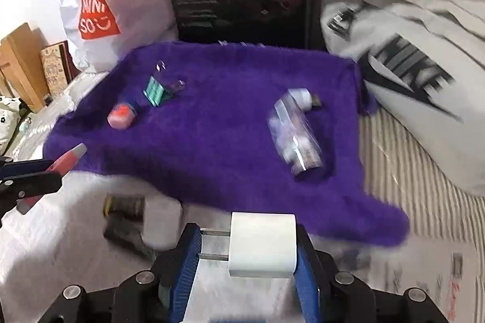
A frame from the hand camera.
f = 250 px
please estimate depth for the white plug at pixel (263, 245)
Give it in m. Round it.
0.10 meters
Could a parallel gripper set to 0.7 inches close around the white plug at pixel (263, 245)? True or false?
false
